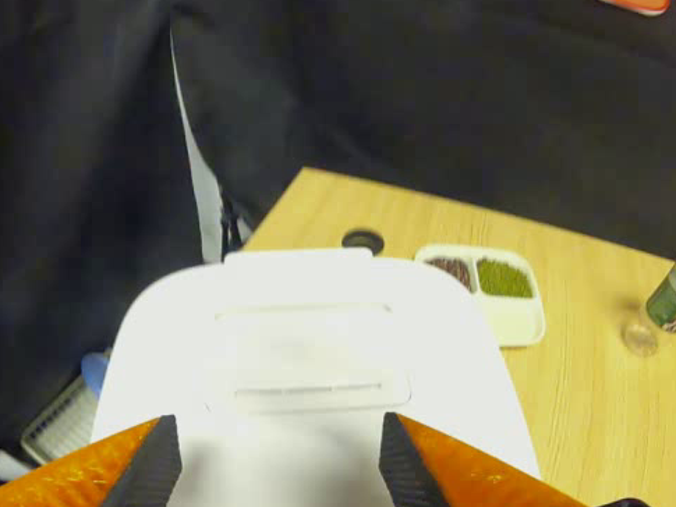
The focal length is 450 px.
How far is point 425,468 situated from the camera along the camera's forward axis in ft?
0.377

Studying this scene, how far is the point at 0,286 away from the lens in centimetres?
57.5

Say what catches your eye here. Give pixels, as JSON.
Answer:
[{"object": "white rice cooker", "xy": [303, 400]}]

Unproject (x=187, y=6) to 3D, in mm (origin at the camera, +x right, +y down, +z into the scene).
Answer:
(-280, -559, 719)

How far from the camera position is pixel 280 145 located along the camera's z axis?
0.969 m

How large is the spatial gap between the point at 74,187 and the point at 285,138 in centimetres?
46.8

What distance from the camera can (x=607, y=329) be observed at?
50.4 cm

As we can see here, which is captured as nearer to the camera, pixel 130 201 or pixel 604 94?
pixel 604 94

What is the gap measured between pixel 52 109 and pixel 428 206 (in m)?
0.638

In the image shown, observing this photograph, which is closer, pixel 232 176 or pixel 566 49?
pixel 566 49

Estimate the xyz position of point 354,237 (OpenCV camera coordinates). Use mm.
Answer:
(24, -26, 628)

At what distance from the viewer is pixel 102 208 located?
78.4cm

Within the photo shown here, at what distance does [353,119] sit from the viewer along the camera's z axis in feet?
2.565

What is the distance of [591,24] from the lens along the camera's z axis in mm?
459

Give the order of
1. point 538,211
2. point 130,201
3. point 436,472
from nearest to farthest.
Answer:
1. point 436,472
2. point 538,211
3. point 130,201

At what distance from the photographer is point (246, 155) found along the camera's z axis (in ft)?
3.313

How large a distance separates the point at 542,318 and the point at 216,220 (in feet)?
3.159

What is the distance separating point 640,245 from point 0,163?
104.1 centimetres
